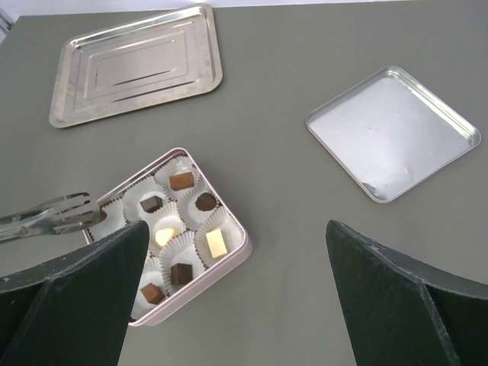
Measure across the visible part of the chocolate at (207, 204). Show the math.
True span ≈ 2.8 cm
Endpoints: (199, 196), (213, 209)
Apparent span = √((213 − 199)² + (209 − 196)²) = 19 px
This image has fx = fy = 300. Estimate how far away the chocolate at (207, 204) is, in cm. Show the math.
Distance = focal length × true span / apparent span = 300 × 2.8 / 19 = 44.2 cm
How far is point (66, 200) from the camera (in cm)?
38.7
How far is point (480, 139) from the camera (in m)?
0.415
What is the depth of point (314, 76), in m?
0.521
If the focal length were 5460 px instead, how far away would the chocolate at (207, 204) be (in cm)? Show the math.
Distance = focal length × true span / apparent span = 5460 × 2.8 / 19 = 804.6 cm
